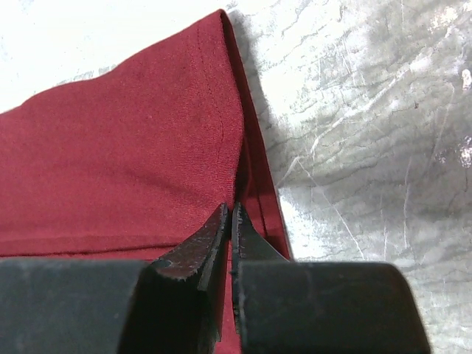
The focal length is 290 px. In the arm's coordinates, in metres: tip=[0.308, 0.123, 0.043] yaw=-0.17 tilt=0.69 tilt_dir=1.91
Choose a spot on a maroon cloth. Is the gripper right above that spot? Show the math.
Maroon cloth: pixel (120, 160)
Going straight down, the gripper lands at: (247, 197)
Offset right in the picture ≈ -0.092 m
Offset up in the picture ≈ 0.015 m
Picture right, in the arm's axes = (cos(yaw), sin(yaw)) = (cos(-0.17), sin(-0.17)) = (0.986, -0.169)
Picture up, in the arm's axes = (-sin(yaw), cos(yaw)) = (0.169, 0.986)
Move = offset right × picture right + offset up × picture up = -0.092 × (0.986, -0.169) + 0.015 × (0.169, 0.986) = (-0.088, 0.030) m
Goal = tip + move = (0.308, 0.123) + (-0.088, 0.030) = (0.220, 0.153) m
Distance to move = √((-0.088)² + 0.030²) = 0.093 m
Lined up (within 0.02 m)? 0.093 ≥ 0.02, so no
